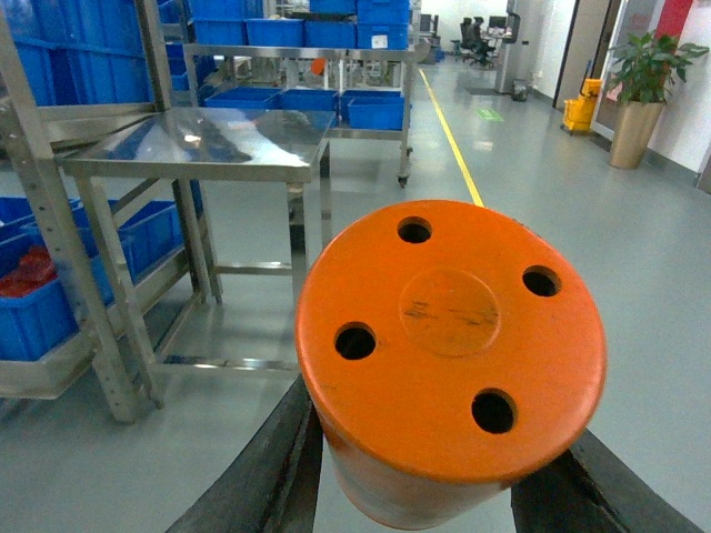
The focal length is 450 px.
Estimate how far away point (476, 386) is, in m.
0.063
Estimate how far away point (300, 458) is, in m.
0.071
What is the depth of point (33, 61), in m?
1.049
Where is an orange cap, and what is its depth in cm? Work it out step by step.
Location: (450, 360)
Opposite edges: (371, 214), (514, 482)
Apparent span = √((514 − 371)² + (482 − 214)²) = 304 px
Real span ≈ 4.5 cm
Distance from the camera = focal length × real span / apparent span = 450 × 4.5 / 304 = 6.7 cm
